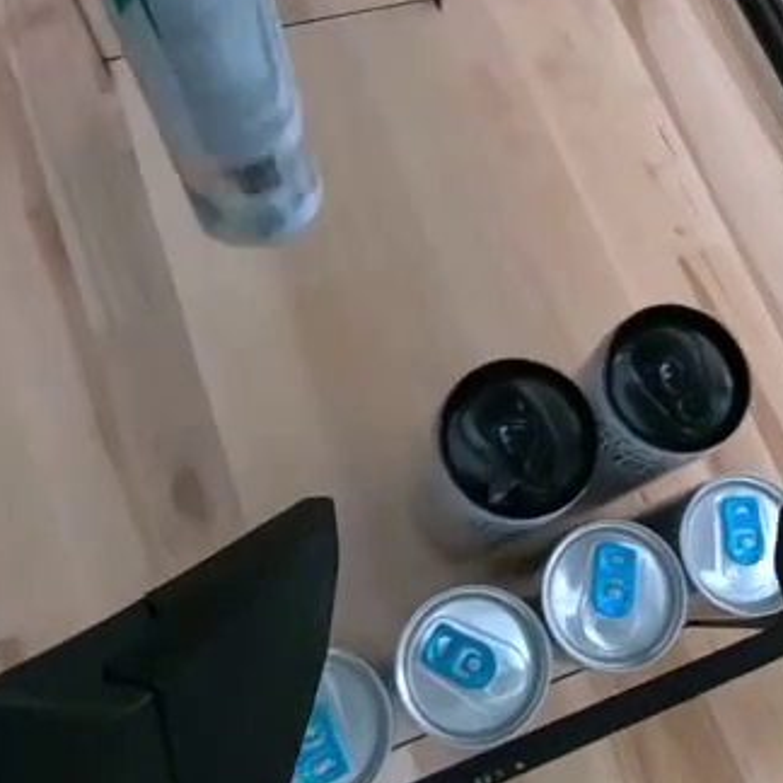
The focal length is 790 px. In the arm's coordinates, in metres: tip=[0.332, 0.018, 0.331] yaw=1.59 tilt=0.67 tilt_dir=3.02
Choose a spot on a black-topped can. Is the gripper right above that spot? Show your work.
Black-topped can: at (668, 373)
Where the gripper would land: (477, 595)
Gap right in the image ≈ 0.064 m
Gap up in the image ≈ 0.075 m
Image right, in the arm's axes = (cos(yaw), sin(yaw)) = (cos(1.59), sin(1.59)) = (-0.019, 1.000)
Image up, in the arm's axes = (-sin(yaw), cos(yaw)) = (-1.000, -0.019)
Move = gap right * image right + gap up * image up = 0.064 * (-0.019, 1.000) + 0.075 * (-1.000, -0.019) = (-0.076, 0.063) m
Target = tip + move = (0.332, 0.018) + (-0.076, 0.063) = (0.256, 0.081) m
Length of the move = sqrt((-0.076)^2 + 0.063^2) = 0.099 m
Lined up (within 0.02 m)? 0.099 >= 0.02, so no
